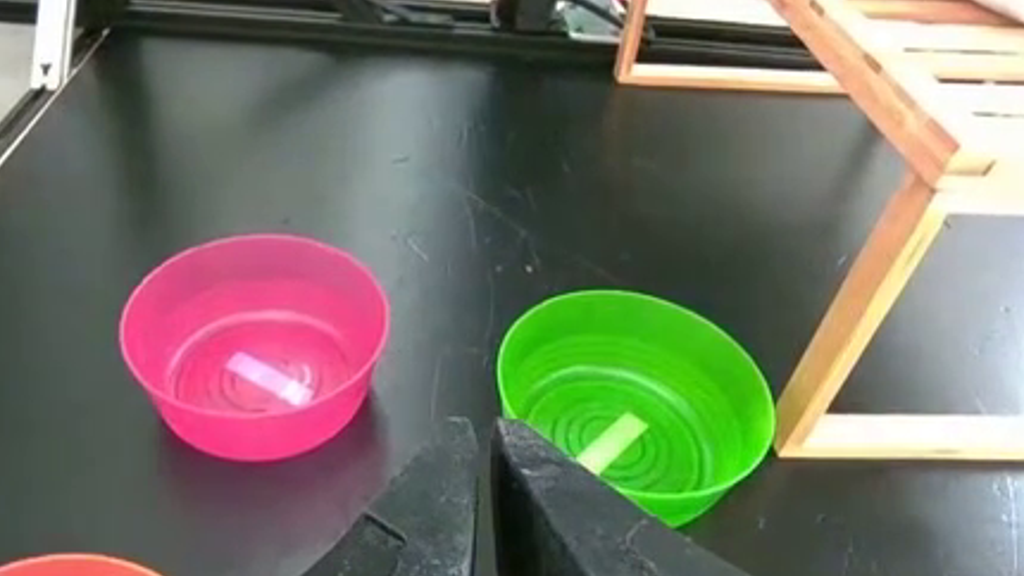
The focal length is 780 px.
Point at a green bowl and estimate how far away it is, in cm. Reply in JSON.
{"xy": [627, 379], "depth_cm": 38.7}
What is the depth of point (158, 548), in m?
0.326
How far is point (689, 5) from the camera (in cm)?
75.5
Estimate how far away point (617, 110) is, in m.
0.626
